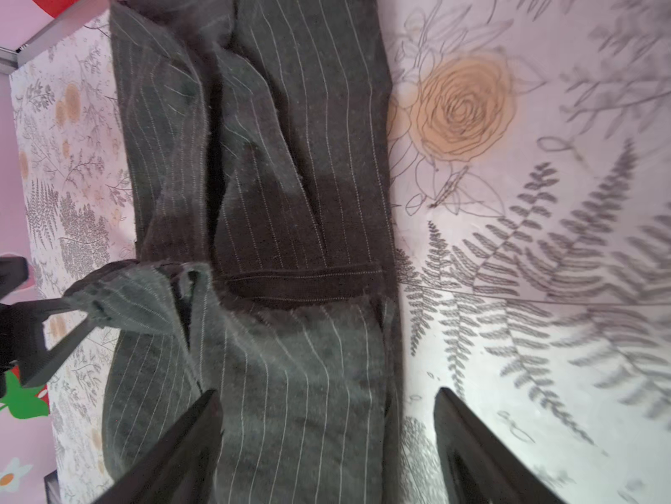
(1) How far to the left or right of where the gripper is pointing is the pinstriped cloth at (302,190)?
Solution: Left: 1.1 cm.
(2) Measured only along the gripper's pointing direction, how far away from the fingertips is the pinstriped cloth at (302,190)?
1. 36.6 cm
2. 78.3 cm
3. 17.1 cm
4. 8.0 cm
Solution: 4
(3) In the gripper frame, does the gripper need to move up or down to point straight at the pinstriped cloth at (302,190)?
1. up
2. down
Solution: 1
